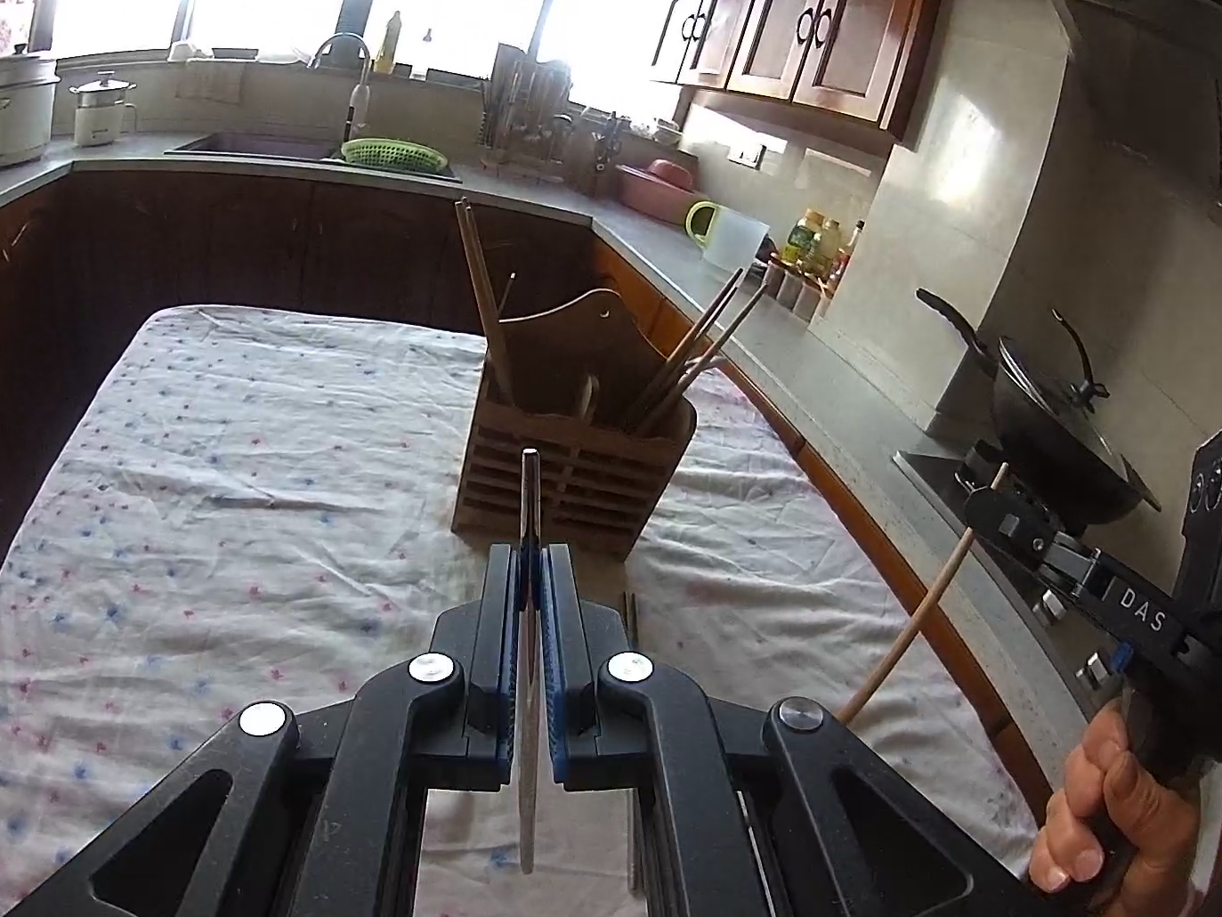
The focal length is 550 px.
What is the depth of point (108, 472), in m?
0.356
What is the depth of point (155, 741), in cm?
21.6
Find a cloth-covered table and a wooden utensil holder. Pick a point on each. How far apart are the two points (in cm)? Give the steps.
Cloth-covered table: pixel (237, 490), depth: about 39.2 cm
Wooden utensil holder: pixel (575, 472), depth: about 40.4 cm
Gap in the image plane: about 26.7 cm
Depth gap = 40.4 - 39.2 = 1.2 cm
Distance = sqrt(gap in the image plane^2 + depth gap^2) = sqrt(26.7^2 + 1.2^2) = 26.7 cm
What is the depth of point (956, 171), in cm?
68.7
